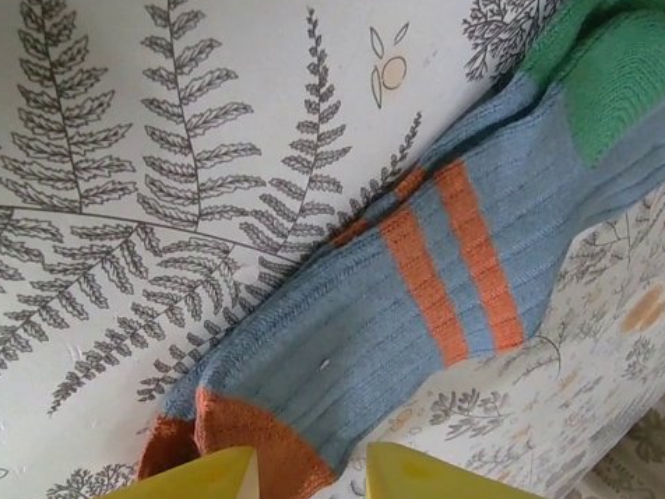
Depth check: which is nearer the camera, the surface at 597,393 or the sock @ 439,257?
sock @ 439,257
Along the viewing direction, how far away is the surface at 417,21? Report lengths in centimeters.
12.1
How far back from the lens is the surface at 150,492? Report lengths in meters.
0.071
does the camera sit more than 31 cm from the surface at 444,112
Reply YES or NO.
NO.
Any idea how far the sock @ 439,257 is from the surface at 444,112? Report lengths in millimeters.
42
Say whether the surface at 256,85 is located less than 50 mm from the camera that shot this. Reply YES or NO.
NO.
